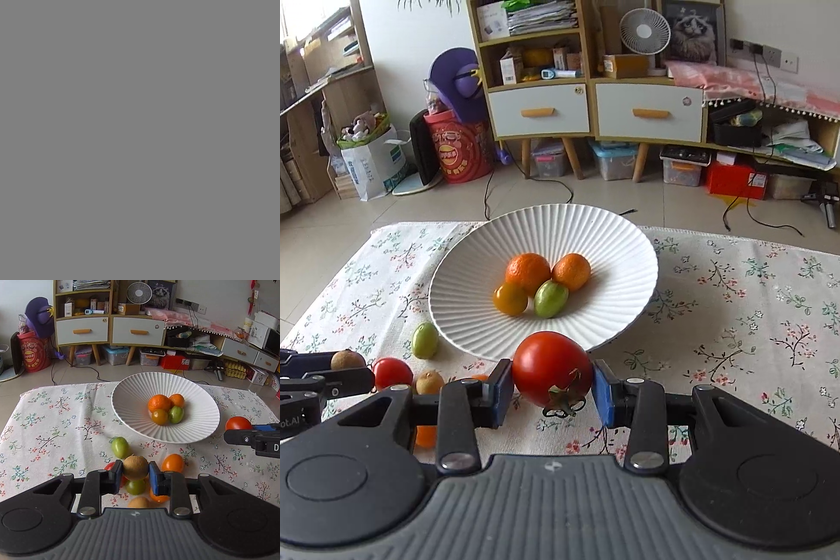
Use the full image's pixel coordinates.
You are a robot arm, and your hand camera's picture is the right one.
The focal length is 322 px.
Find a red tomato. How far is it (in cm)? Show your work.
Location: (553, 369)
Opposite edges: (516, 348), (587, 393)
Span in pixels = sqrt((587 - 516)^2 + (393 - 348)^2) = 84 px
True span ≈ 3.4 cm
Depth = focal length * true span / span in pixels = 322 * 3.4 / 84 = 13.0 cm
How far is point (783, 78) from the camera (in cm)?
73.3
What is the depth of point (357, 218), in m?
1.312
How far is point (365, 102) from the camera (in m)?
1.322
